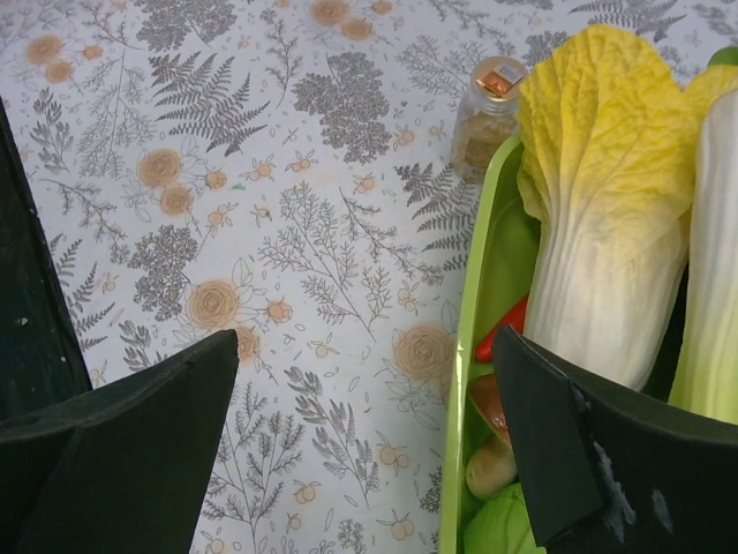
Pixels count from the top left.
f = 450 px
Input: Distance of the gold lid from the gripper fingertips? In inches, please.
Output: Roughly 9.4 inches.
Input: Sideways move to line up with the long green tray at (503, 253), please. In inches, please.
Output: Right by 4.1 inches.
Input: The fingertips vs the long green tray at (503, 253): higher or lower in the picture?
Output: Lower.
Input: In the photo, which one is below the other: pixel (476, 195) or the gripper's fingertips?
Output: The gripper's fingertips.
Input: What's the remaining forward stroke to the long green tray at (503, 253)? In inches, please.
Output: Roughly 6.4 inches.
